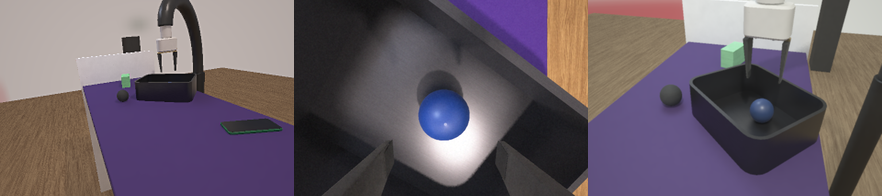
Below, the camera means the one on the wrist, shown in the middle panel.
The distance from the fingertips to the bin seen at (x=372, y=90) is 5.5 inches.
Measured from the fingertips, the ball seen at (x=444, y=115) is 2.1 inches away.
